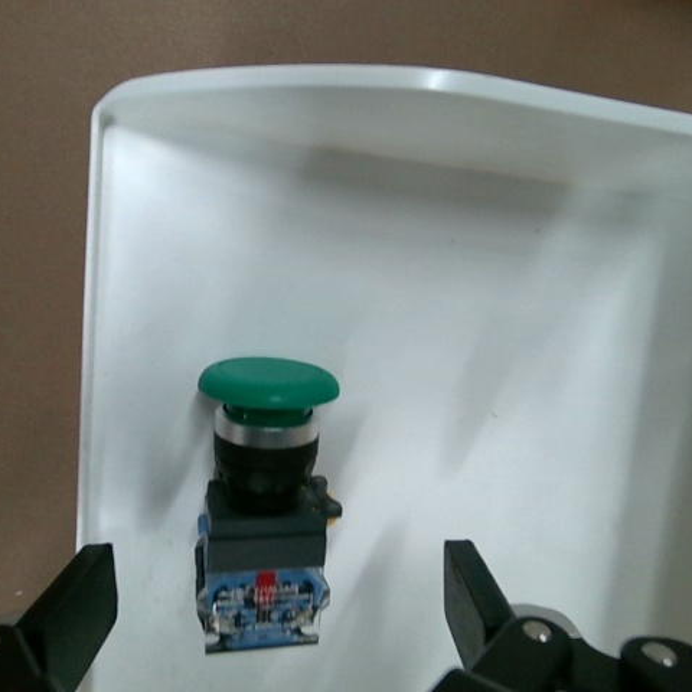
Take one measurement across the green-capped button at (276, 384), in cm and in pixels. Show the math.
True size ≈ 3.8 cm
Edges: (199, 381), (338, 388)
Apparent size = √((338 - 199)² + (388 - 381)²) = 139 px
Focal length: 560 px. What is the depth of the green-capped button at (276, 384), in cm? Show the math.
Distance from the camera = focal length · true size / apparent size = 560 · 3.8 / 139 = 15.3 cm
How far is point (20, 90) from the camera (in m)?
0.22
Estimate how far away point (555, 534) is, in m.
0.21
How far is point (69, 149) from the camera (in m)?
0.23
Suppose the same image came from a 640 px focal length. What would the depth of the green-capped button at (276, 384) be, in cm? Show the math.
Distance from the camera = focal length · true size / apparent size = 640 · 3.8 / 139 = 17.5 cm
